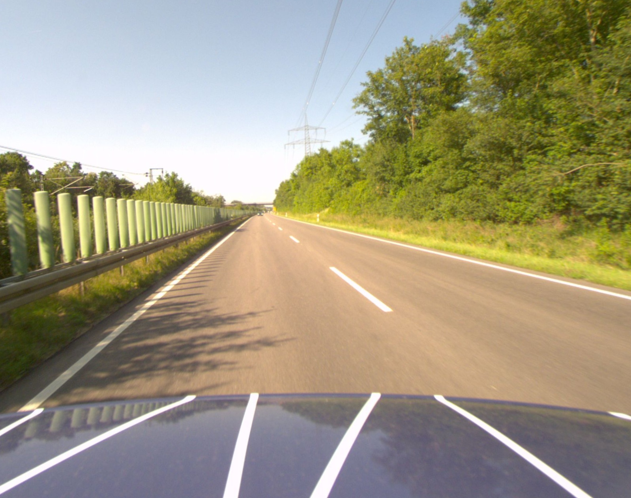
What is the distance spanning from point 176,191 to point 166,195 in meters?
1.16

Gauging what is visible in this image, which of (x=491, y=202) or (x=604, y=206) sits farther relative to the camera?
(x=491, y=202)

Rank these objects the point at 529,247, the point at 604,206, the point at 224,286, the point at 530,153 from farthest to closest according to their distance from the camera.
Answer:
1. the point at 530,153
2. the point at 529,247
3. the point at 604,206
4. the point at 224,286

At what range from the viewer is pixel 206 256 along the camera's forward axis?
13312 mm

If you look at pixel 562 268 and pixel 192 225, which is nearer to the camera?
pixel 562 268

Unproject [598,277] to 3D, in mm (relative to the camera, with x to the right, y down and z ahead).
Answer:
(5522, 503, 8409)

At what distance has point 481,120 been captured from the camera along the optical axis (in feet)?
50.1

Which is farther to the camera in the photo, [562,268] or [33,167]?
[33,167]

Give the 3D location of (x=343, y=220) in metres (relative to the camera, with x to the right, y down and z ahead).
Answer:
(2.26, -2.82, 35.06)

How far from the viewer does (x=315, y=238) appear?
20.6m

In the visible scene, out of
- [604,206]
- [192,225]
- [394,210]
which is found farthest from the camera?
[394,210]

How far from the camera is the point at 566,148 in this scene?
13105 millimetres

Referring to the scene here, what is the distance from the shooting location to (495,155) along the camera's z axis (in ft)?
52.8

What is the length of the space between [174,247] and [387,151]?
67.9 ft

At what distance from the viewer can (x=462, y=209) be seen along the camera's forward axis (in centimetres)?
1948

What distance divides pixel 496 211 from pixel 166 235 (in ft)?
44.4

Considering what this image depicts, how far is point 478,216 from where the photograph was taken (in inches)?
682

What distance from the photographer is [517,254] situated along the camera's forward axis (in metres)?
12.5

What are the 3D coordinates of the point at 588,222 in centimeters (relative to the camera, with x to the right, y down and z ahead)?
(824, -90, 1280)

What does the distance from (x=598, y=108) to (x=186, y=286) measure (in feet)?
41.1

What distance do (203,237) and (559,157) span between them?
15.5m

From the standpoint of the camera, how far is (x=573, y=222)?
43.4ft

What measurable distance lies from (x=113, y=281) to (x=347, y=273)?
5725mm
